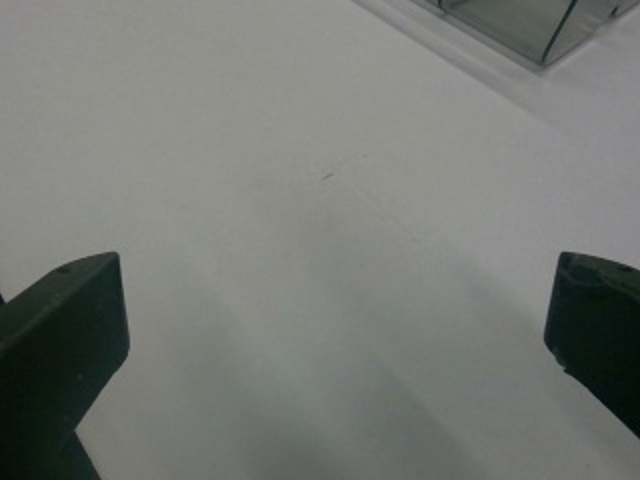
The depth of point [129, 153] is 17.9 centimeters.
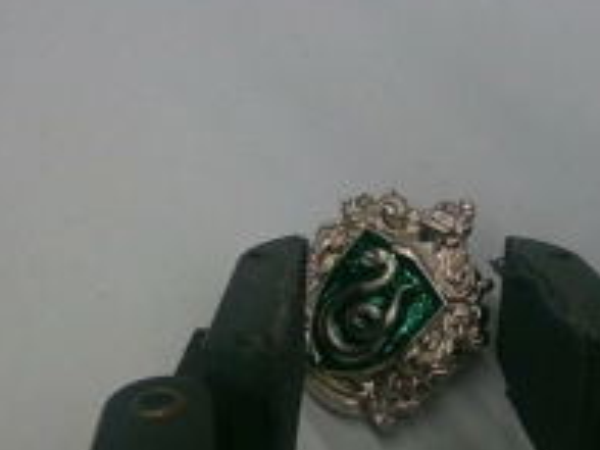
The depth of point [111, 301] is 12.9 centimeters.
